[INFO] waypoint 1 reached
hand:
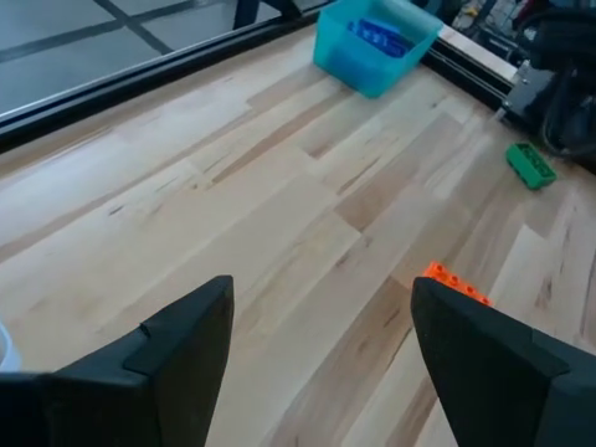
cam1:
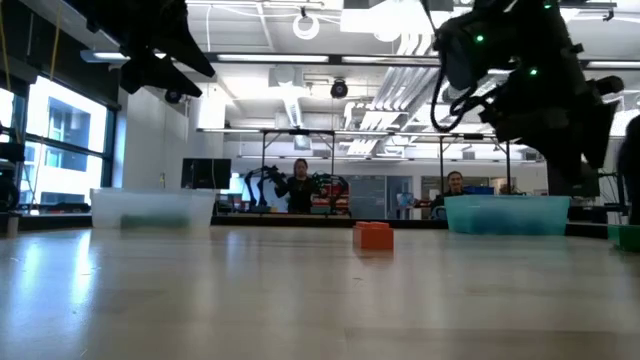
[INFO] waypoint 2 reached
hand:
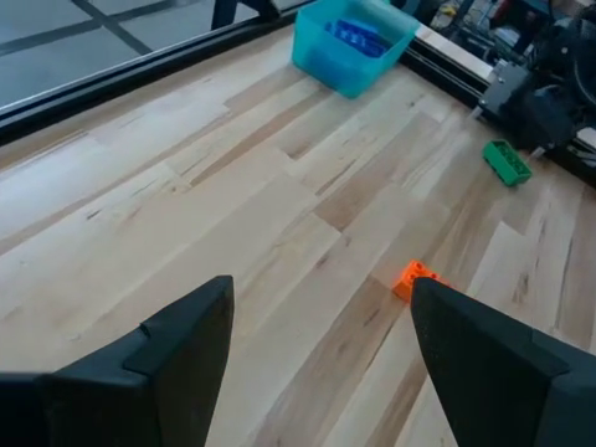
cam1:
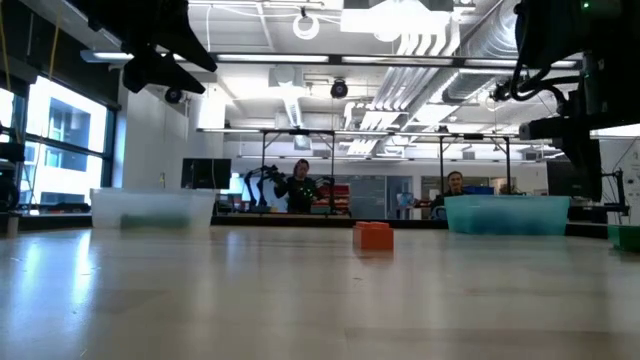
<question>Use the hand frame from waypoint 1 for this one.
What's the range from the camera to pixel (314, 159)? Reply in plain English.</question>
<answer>Pixel (314, 159) sits about 44.6 cm away.</answer>
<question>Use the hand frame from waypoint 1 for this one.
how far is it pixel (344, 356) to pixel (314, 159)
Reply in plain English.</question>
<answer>I get 21.9 cm.</answer>
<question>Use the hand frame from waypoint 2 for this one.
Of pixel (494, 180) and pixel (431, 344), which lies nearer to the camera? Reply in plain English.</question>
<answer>Pixel (431, 344) is nearer the lens.</answer>
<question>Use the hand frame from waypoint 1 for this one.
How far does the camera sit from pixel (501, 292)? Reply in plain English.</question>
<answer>I'd estimate 40.3 cm.</answer>
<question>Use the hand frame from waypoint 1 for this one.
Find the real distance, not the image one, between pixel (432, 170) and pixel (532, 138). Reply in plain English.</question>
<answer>Best guess: 22.4 cm.</answer>
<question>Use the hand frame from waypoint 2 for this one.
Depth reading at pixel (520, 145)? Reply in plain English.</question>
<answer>Maybe 60.4 cm.</answer>
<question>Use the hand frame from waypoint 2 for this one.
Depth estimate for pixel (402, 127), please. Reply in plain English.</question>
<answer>Its depth is about 54.8 cm.</answer>
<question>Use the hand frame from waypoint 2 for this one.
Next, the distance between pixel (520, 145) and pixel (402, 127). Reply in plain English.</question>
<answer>My estimate is 20.0 cm.</answer>
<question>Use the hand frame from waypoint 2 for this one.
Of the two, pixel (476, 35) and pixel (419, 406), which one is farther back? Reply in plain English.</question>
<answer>My answer is pixel (476, 35).</answer>
